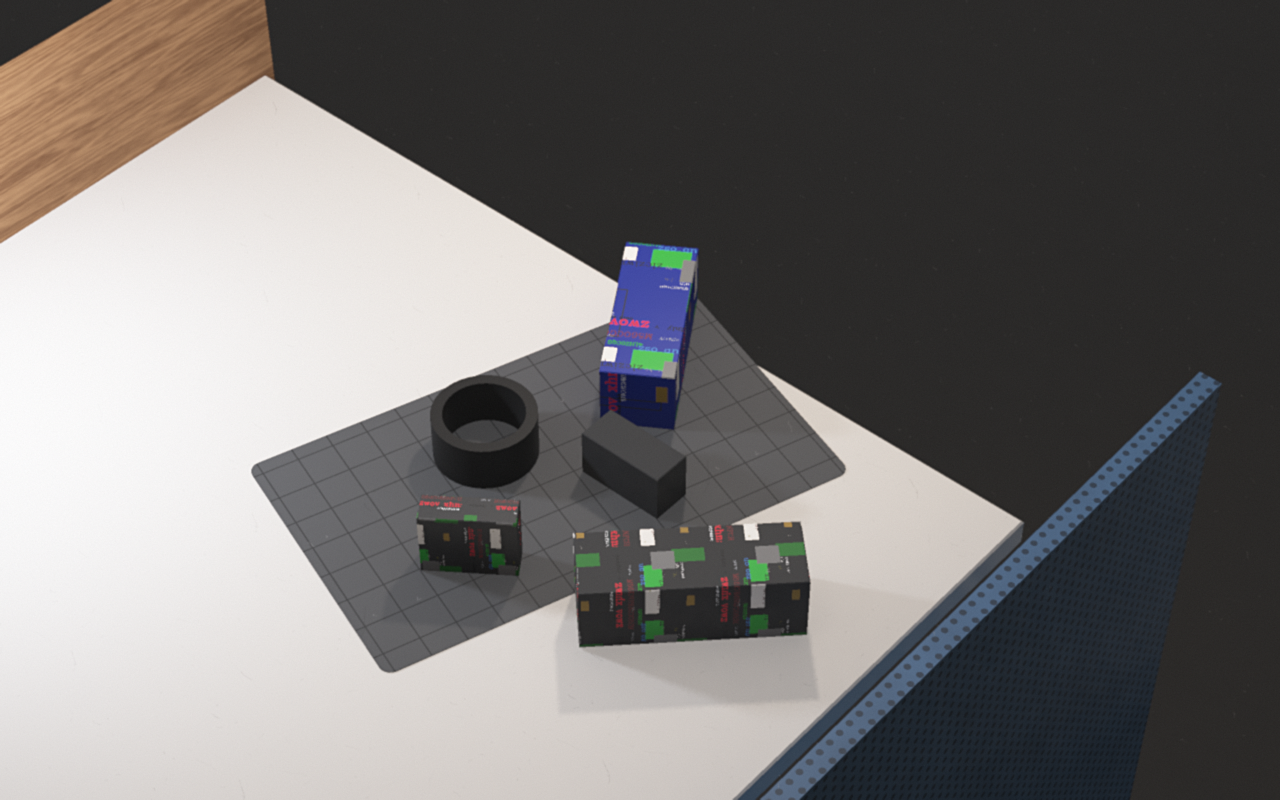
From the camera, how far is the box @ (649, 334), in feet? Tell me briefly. The box @ (649, 334) sits about 7.8 ft away.
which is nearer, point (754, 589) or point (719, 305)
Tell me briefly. point (754, 589)
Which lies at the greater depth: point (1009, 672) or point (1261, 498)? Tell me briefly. Point (1261, 498).
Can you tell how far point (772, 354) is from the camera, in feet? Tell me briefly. Close to 11.6 ft.
